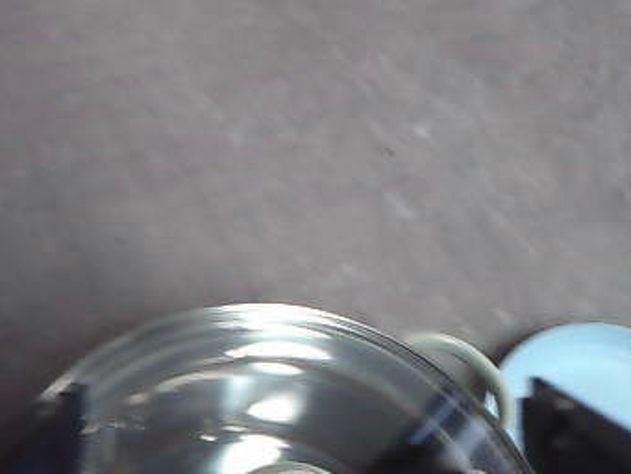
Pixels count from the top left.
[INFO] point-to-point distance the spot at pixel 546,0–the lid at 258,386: 58.1 centimetres
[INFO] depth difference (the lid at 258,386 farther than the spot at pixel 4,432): 29.3 centimetres
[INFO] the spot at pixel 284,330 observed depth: 40.6 centimetres
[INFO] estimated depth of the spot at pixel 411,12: 77.8 centimetres
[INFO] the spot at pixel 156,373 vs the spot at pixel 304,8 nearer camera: the spot at pixel 156,373
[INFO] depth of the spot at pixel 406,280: 59.8 centimetres
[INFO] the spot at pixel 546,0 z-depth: 83.0 centimetres
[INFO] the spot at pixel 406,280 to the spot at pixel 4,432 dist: 49.8 centimetres
